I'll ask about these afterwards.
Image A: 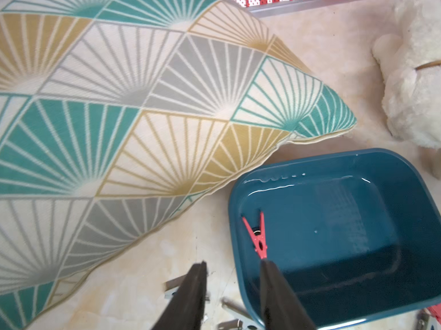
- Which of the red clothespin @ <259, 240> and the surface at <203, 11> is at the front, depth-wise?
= surface at <203, 11>
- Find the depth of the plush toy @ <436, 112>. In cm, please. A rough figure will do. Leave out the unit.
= 23
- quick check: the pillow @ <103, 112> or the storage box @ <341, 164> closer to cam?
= pillow
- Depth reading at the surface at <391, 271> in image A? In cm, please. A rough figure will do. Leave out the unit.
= 25
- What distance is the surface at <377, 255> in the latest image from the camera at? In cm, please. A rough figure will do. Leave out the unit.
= 26
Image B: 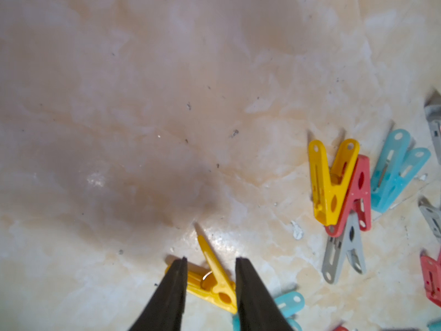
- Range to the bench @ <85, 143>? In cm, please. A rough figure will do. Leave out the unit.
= 9
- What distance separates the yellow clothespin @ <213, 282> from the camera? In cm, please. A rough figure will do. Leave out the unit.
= 12
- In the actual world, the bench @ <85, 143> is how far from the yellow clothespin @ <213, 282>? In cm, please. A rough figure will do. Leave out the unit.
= 11
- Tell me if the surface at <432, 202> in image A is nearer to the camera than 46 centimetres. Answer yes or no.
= Yes.
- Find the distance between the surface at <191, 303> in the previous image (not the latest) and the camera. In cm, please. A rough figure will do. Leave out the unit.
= 7
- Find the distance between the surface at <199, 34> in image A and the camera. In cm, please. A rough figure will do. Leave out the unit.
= 17
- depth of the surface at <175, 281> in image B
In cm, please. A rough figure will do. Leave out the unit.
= 7
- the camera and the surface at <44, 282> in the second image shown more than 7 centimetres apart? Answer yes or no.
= Yes.
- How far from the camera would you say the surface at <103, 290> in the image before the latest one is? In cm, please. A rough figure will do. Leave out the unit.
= 25
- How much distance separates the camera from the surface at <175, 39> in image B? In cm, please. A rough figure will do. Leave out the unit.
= 10
